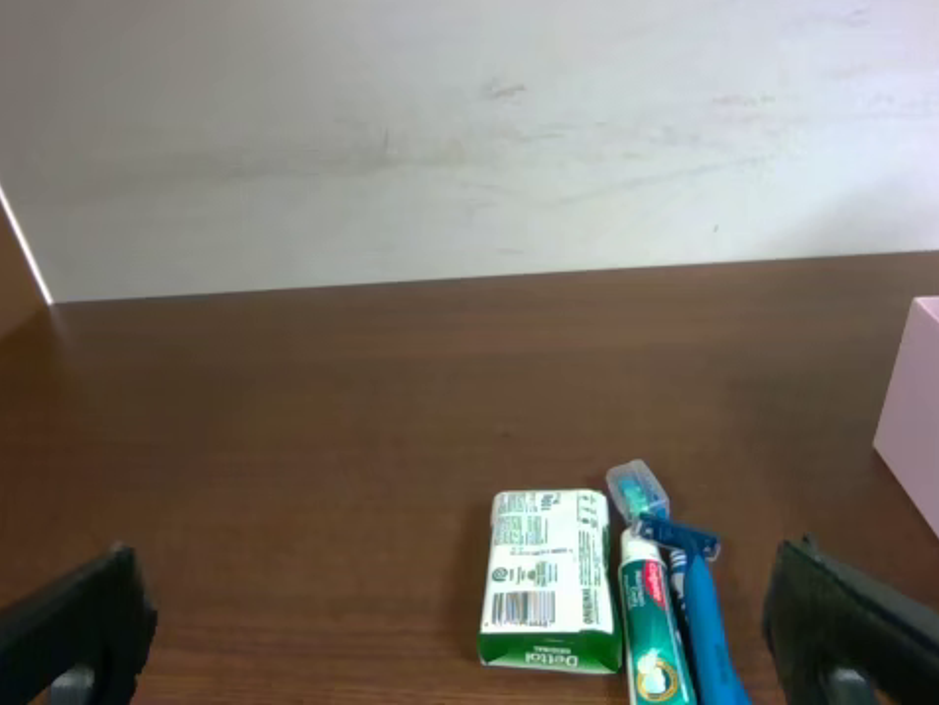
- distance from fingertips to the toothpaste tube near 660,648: 19.0 cm
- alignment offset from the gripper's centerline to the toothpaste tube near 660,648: right by 7.8 cm and down by 14.0 cm
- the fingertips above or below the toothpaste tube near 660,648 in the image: above
